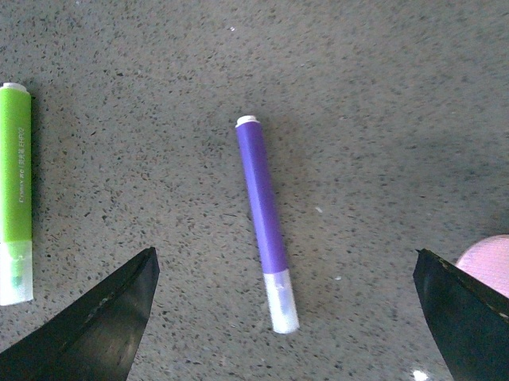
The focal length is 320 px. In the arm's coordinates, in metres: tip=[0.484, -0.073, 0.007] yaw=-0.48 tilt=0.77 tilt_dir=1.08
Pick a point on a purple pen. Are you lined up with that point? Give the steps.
Purple pen: pixel (265, 216)
Where the gripper would land if it went straight down: (265, 266)
Gap right in the picture ~ 0.000 m
Gap up in the picture ~ 0.029 m
Picture right, in the arm's axes = (cos(yaw), sin(yaw)) = (cos(-0.48), sin(-0.48)) = (0.887, -0.462)
Picture up, in the arm's axes = (-sin(yaw), cos(yaw)) = (0.462, 0.887)
Move = gap right * picture right + gap up * picture up = 0.000 * (0.887, -0.462) + 0.029 * (0.462, 0.887) = (0.013, 0.026) m
New position = tip + move = (0.484, -0.073) + (0.013, 0.026) = (0.497, -0.047) m
Length of the move = sqrt(0.013**2 + 0.026**2) = 0.029 m
Lined up (within 0.02 m)? 0.029 >= 0.02, so no
